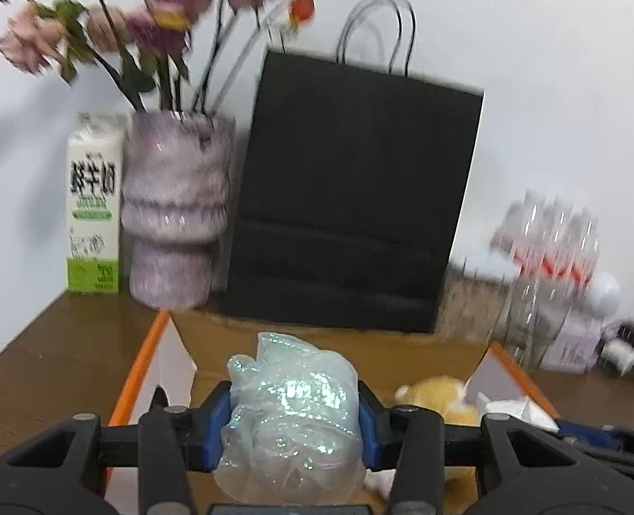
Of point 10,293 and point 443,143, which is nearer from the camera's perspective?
point 443,143

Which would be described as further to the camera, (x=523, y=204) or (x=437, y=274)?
(x=523, y=204)

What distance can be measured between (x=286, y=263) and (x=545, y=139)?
444mm

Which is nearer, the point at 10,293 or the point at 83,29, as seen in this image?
the point at 83,29

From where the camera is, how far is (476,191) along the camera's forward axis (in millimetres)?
592

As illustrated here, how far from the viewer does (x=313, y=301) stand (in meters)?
0.504

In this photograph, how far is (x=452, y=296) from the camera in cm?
51.9

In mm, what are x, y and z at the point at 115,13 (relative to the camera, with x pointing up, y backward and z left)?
(291, -388, 228)

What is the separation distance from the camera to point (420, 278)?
501 mm

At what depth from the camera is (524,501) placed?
0.182 ft

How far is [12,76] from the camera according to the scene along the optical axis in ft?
1.604

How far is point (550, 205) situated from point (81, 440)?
2.247 ft

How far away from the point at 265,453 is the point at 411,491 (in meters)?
0.058

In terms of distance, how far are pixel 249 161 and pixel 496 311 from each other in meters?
0.373

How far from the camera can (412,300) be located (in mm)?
511

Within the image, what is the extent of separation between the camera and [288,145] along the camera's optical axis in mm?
453

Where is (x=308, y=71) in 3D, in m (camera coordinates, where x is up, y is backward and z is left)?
(0.206, -0.433, 0.007)

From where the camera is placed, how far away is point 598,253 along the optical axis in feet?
1.916

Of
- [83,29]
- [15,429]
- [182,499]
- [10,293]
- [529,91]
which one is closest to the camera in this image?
[182,499]

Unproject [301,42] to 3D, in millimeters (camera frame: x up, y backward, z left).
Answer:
(289, -511, 17)

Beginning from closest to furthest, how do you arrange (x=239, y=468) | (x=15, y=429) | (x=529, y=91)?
(x=239, y=468) < (x=15, y=429) < (x=529, y=91)

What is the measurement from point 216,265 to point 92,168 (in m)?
0.206

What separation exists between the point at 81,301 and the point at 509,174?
24.93 inches
